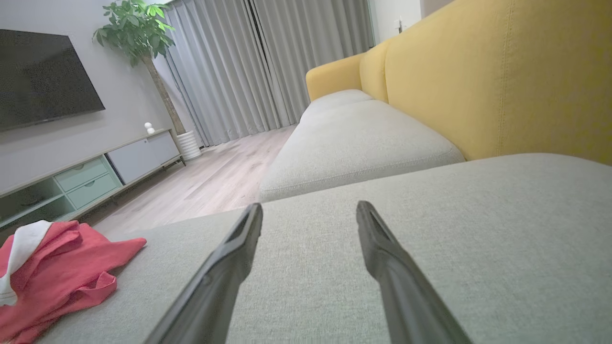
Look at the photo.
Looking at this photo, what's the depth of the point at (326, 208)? 37 centimeters.
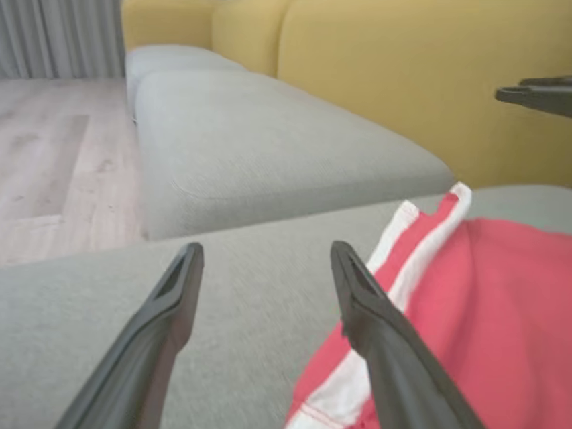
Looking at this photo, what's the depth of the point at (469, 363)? 17 centimeters.
